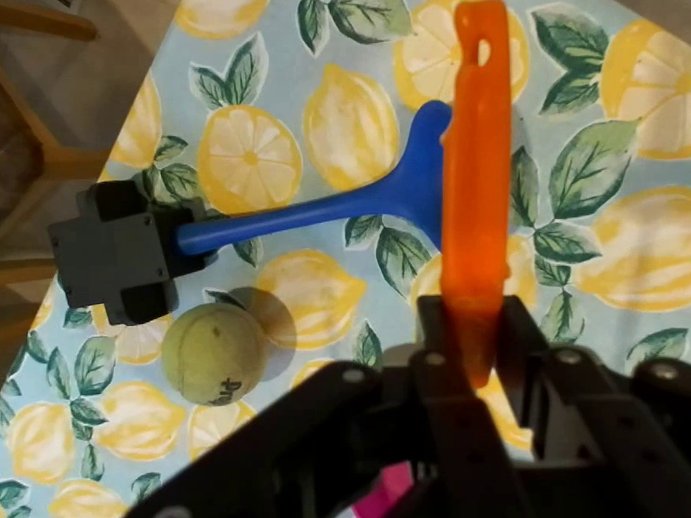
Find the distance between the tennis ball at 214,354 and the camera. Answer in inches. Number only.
13.8
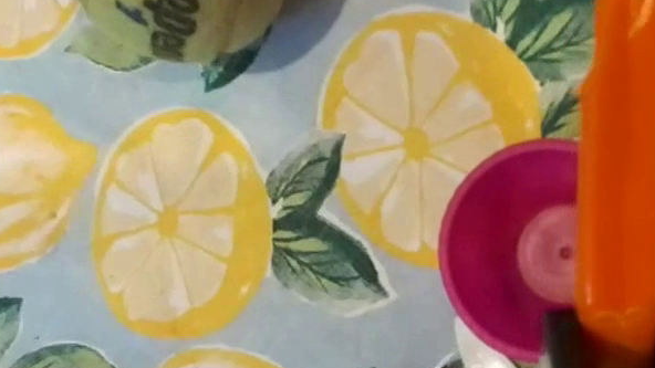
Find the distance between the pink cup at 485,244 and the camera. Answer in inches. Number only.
8.8
